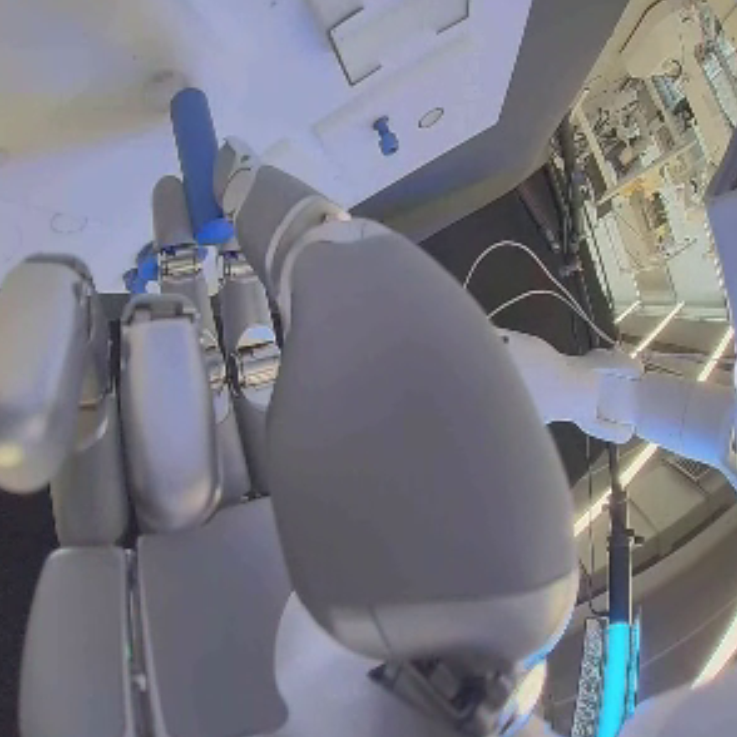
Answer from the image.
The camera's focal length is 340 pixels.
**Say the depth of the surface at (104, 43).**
Roughly 0.070 m.

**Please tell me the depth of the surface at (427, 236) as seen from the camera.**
Roughly 0.708 m.

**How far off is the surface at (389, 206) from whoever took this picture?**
Roughly 0.410 m.

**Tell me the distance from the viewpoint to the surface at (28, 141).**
Roughly 0.079 m.

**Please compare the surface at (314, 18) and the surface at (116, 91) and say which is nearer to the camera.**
The surface at (116, 91).

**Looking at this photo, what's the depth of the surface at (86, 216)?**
Roughly 0.144 m.

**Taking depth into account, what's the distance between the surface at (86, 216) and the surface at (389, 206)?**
Roughly 0.344 m.

